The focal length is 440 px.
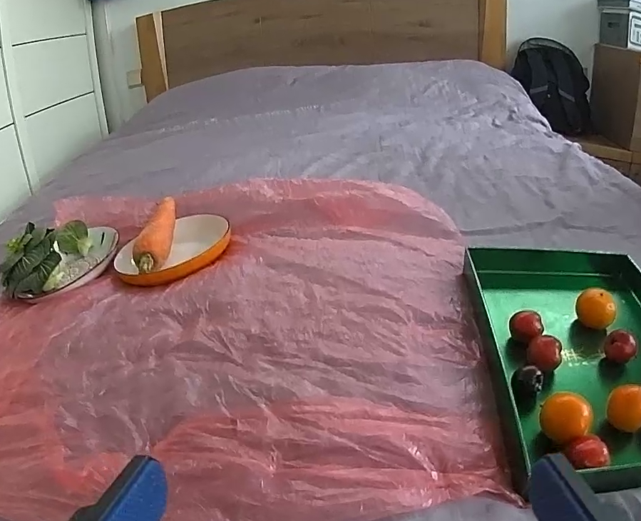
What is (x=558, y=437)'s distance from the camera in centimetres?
26.0

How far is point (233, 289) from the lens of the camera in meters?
0.470

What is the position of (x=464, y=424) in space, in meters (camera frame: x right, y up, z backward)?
(0.107, -0.119, -0.296)

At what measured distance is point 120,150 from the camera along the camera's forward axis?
1165 millimetres

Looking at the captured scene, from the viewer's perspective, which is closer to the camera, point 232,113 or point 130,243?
point 130,243

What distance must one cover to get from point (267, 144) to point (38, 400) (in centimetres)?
77.1

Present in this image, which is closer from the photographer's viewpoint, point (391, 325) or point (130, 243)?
point (391, 325)

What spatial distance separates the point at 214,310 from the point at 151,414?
0.444 feet

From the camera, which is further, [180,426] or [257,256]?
[257,256]

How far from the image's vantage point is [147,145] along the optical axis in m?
1.146

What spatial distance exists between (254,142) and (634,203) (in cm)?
82.6

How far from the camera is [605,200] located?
25.75 inches

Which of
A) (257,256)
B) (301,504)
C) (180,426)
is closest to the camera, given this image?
(301,504)

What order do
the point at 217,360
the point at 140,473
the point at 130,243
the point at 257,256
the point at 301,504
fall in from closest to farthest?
the point at 140,473 < the point at 301,504 < the point at 217,360 < the point at 257,256 < the point at 130,243

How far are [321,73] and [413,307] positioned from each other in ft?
4.153

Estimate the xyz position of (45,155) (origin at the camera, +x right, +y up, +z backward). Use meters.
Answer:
(-1.071, 0.448, -1.448)

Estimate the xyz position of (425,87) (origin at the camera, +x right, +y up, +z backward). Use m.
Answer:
(0.332, 0.580, -1.345)

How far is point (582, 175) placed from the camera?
757 mm

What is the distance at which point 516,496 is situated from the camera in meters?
0.236

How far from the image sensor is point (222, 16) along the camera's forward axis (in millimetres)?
1631

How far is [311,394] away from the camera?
0.328 m

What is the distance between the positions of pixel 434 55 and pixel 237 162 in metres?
1.159

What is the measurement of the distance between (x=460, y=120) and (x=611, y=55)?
100.4 cm
